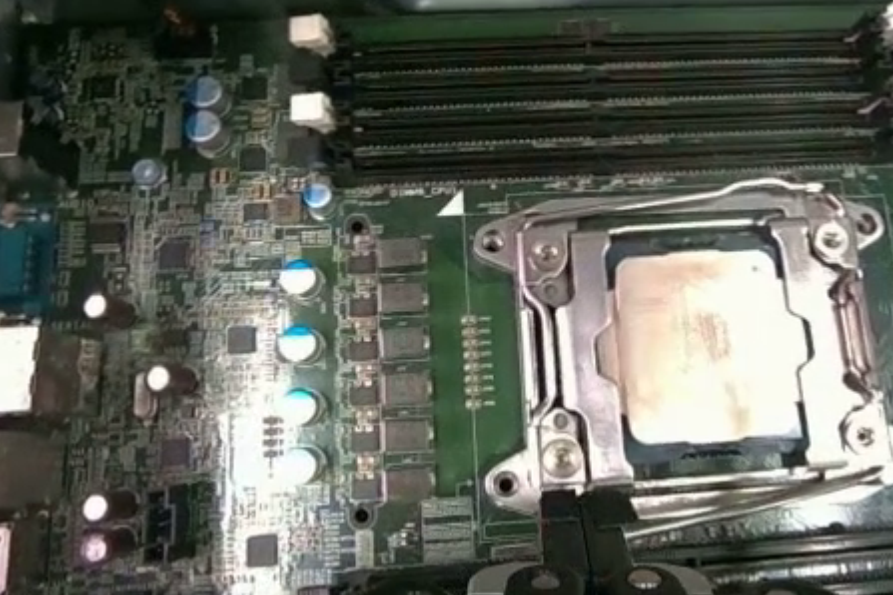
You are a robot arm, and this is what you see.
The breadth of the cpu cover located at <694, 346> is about 4.5 centimetres.
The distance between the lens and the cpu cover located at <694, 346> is 18.1 centimetres.
